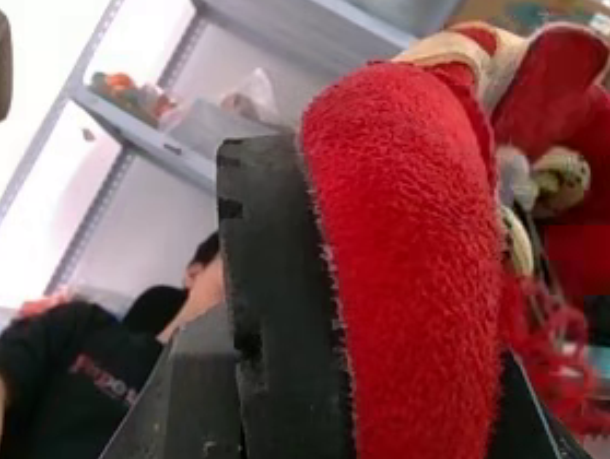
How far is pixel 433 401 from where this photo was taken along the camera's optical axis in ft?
0.20

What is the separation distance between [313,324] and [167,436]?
0.01m

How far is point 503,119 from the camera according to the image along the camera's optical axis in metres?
0.12

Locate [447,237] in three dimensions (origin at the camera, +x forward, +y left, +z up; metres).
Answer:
(0.067, -0.011, -0.001)

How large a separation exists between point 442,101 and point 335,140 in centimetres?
1.2

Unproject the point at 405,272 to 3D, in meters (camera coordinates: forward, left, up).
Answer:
(0.065, -0.007, -0.003)

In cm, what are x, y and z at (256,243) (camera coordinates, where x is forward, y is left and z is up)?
(7.3, 0.4, -0.1)

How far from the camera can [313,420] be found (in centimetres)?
6.2

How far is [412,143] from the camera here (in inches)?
2.84

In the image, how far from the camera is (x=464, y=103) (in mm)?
86

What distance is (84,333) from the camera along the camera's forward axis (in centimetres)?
122.1

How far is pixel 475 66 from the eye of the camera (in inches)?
4.44

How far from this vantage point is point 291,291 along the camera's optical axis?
0.07m

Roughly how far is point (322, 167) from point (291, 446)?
0.94 inches

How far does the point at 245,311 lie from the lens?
2.68 inches
